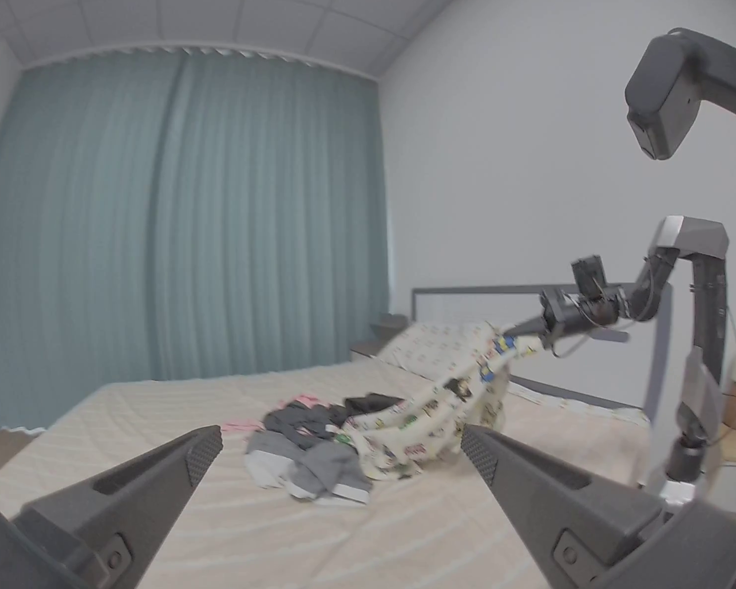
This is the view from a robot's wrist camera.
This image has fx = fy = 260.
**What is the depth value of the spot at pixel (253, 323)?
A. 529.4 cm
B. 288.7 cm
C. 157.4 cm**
C.

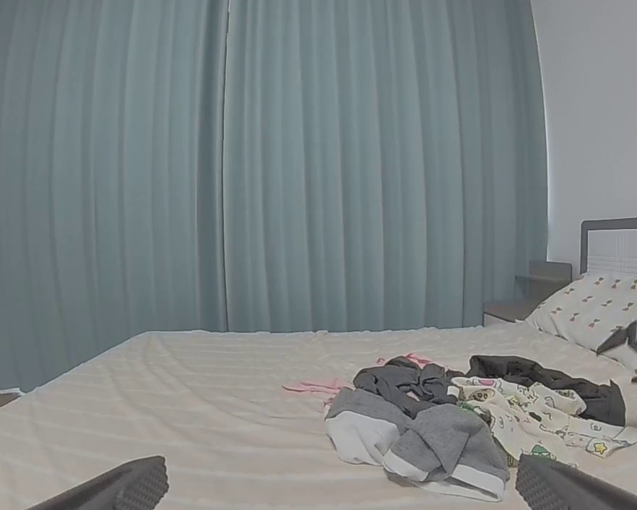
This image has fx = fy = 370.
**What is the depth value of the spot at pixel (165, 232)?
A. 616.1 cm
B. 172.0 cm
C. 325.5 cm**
B.

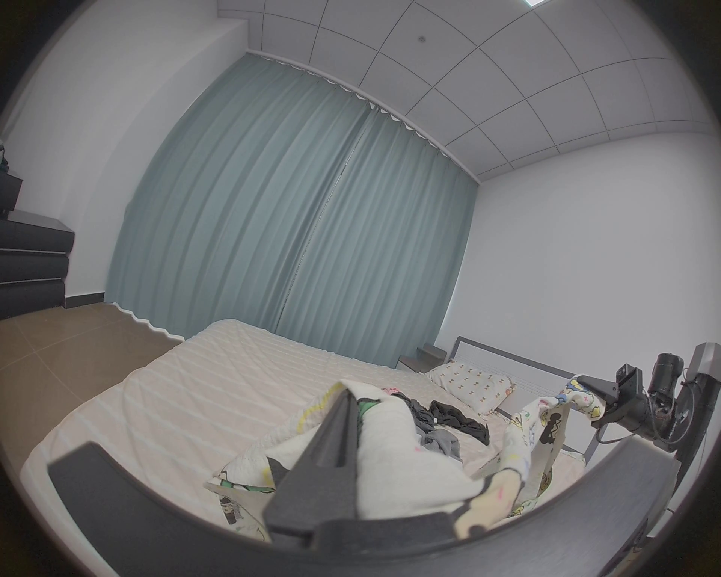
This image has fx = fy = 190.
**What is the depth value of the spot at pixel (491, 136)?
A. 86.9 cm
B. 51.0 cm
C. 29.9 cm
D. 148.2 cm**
D.

